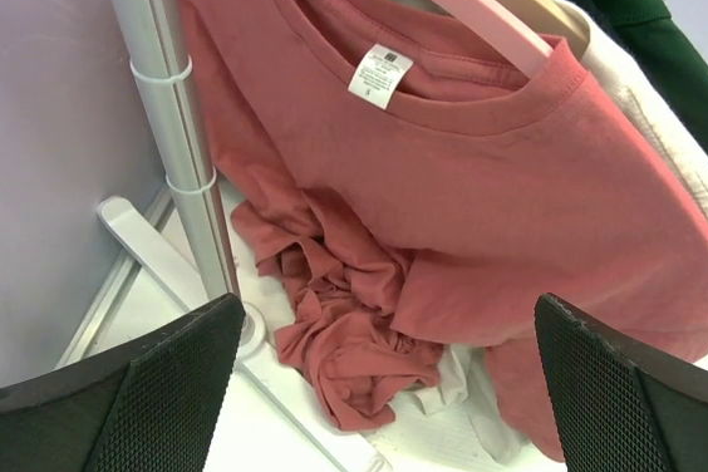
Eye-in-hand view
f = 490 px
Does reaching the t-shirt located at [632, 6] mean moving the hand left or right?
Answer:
Right
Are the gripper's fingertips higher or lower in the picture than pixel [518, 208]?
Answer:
Lower
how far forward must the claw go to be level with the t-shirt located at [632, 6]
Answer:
177mm
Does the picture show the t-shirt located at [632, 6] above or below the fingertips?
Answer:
Above
